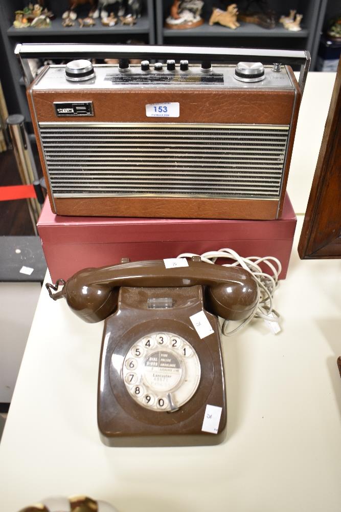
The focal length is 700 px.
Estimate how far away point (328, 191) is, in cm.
73.6
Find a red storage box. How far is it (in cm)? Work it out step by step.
Pixel: (158, 239)
Edge pixels: (41, 241), (293, 235)
Apparent size = sqrt((293 - 41)^2 + (241 - 235)^2) = 252 px
Actual size: about 30.9 cm
Depth = focal length * actual size / apparent size = 700 * 30.9 / 252 = 85.8 cm
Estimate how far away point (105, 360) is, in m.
0.76
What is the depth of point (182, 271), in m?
0.78
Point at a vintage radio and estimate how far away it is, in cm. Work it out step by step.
Pixel: (167, 130)
Edge pixels: (34, 128), (294, 132)
Apparent size = sqrt((294 - 34)^2 + (132 - 128)^2) = 260 px
Actual size: about 29.1 cm
Depth = focal length * actual size / apparent size = 700 * 29.1 / 260 = 78.3 cm
